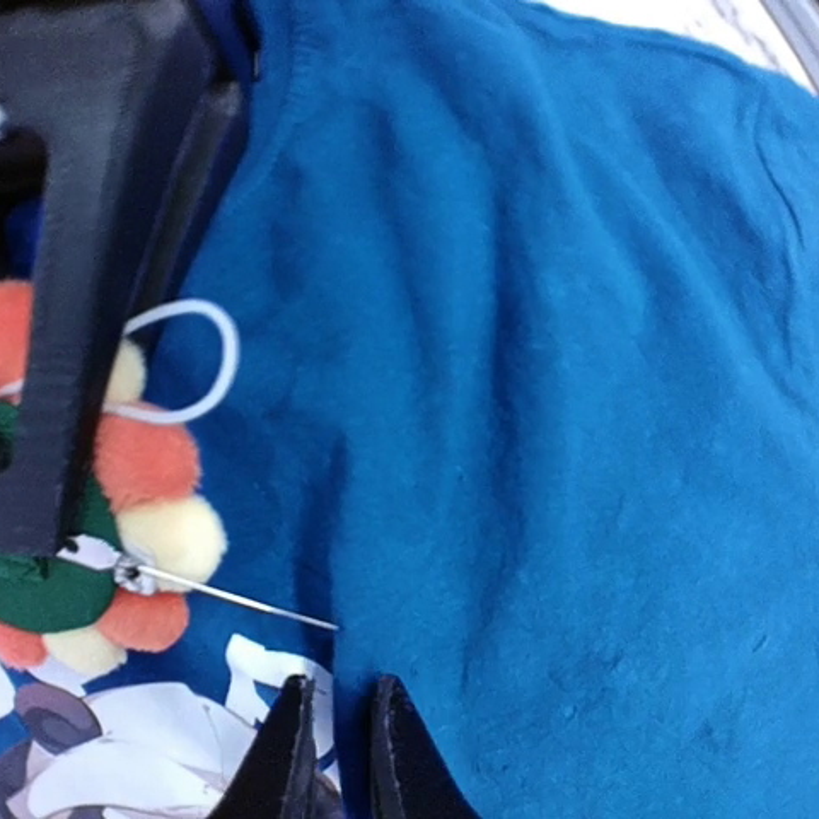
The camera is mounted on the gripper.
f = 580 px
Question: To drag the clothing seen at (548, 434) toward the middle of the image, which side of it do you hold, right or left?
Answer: Left.

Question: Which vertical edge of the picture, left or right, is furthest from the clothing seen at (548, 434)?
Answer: Left.

